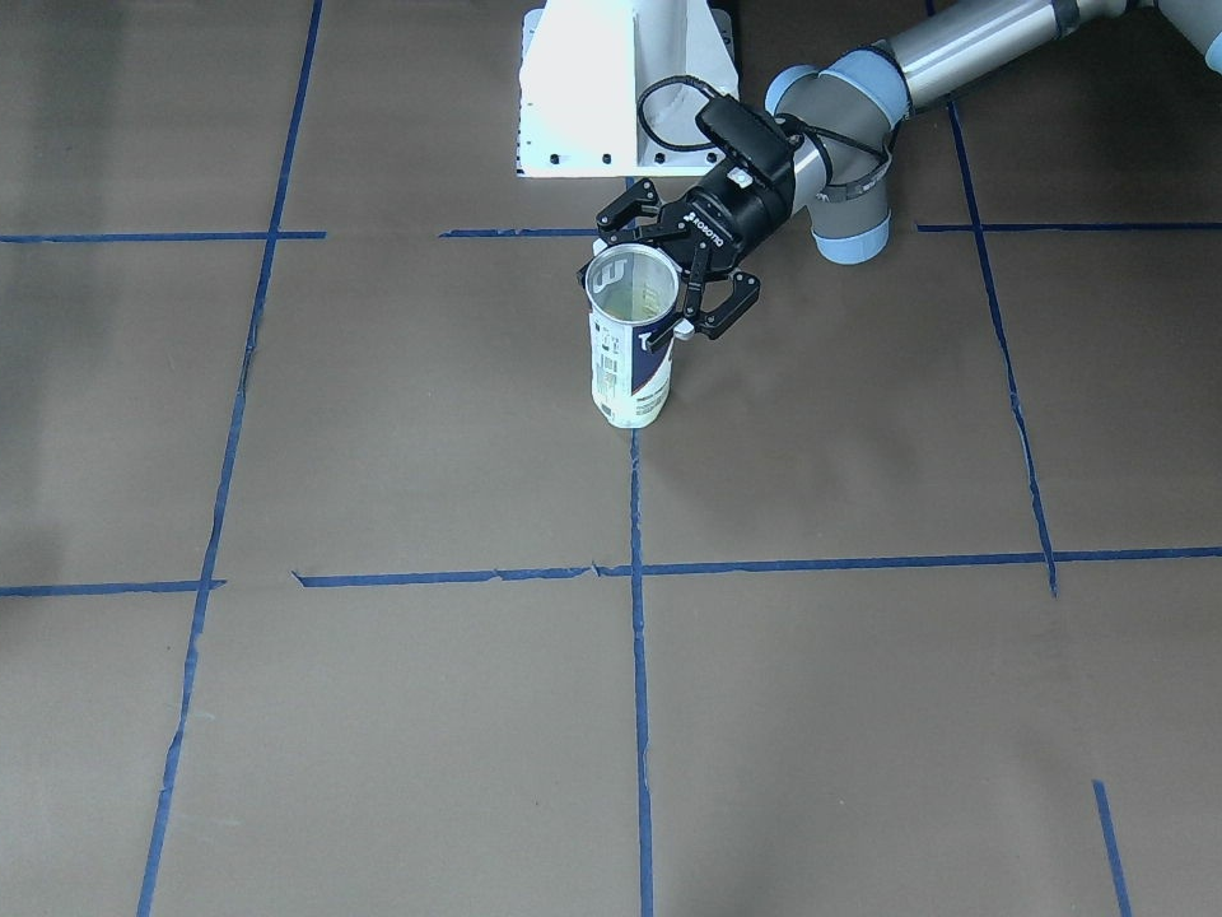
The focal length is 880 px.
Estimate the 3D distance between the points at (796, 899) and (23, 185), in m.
1.10
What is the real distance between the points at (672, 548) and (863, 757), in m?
0.26
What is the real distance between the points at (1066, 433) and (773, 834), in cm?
50.1
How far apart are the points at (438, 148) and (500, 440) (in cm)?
38.8
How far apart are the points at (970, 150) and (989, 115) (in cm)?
6.9
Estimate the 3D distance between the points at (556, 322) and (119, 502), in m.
0.46
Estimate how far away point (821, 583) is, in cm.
83.6
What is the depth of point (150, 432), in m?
0.87
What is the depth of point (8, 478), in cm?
84.2
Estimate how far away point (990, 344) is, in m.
0.96
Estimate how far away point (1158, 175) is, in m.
1.06
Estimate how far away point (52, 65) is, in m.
1.06
